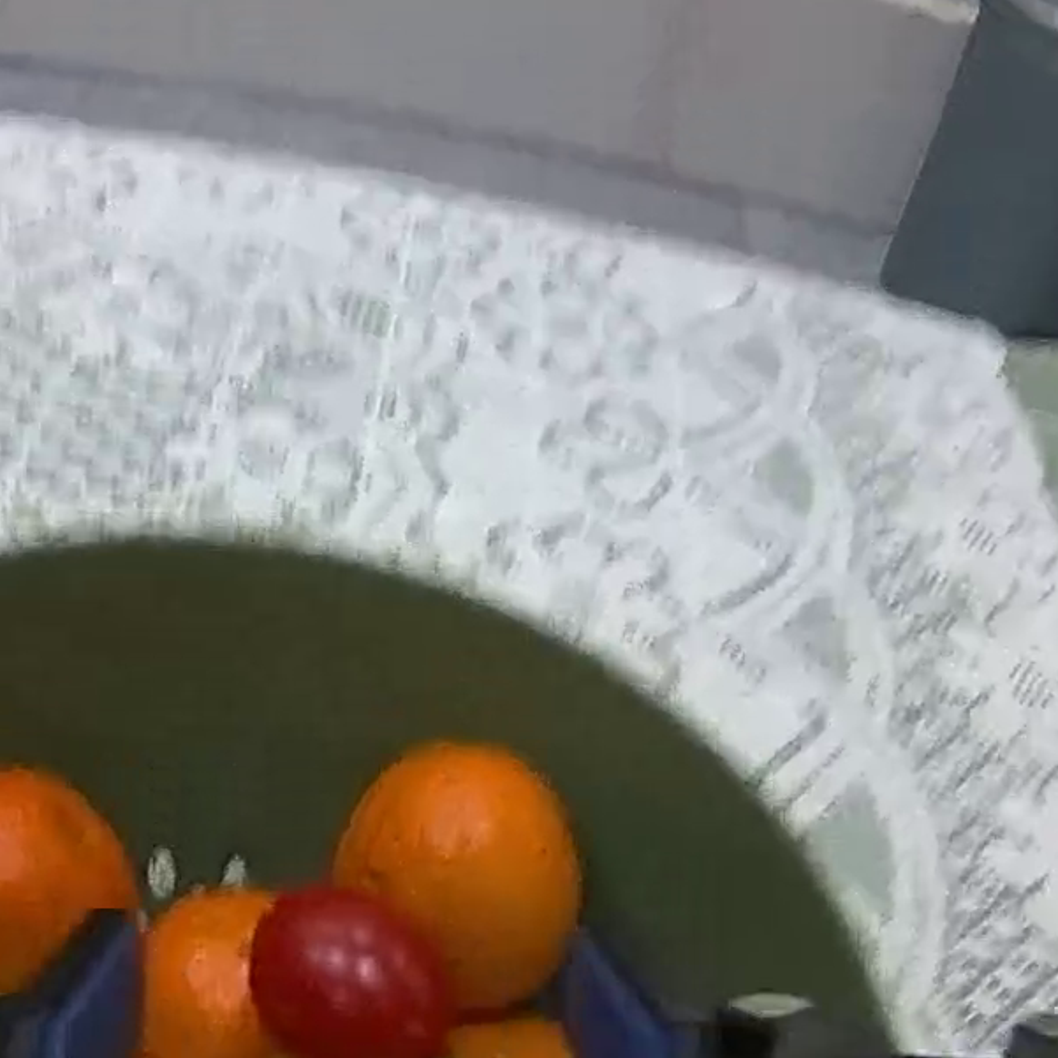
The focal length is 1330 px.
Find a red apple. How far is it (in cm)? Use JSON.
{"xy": [349, 995], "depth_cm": 19.0}
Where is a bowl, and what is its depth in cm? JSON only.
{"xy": [205, 661], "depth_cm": 23.4}
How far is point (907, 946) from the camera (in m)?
0.28
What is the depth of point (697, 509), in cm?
38.5
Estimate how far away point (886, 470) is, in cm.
41.6
